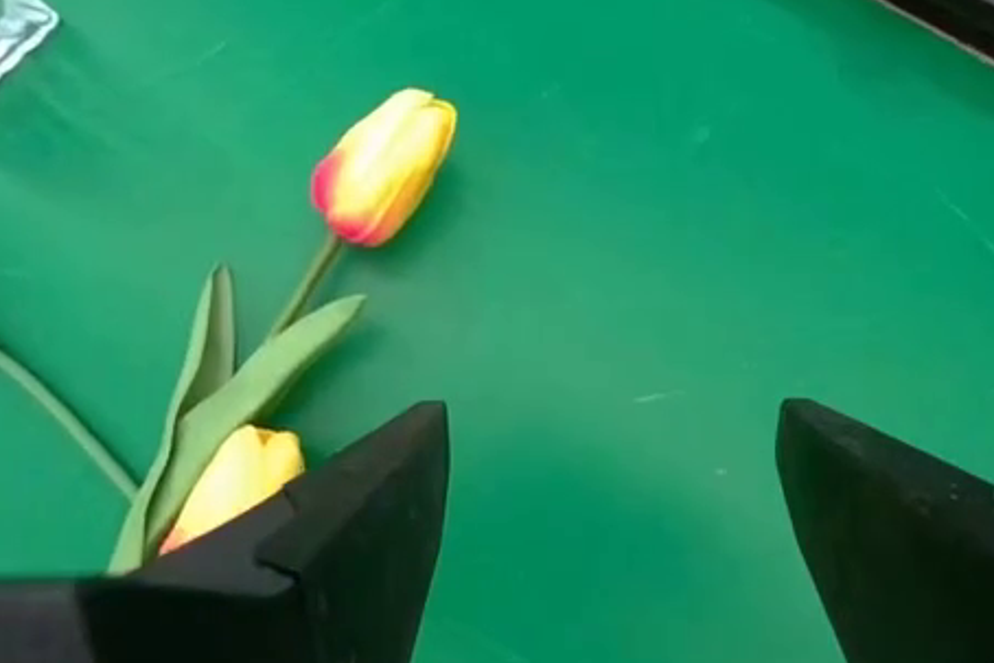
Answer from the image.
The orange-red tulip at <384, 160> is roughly 1.1 inches across.
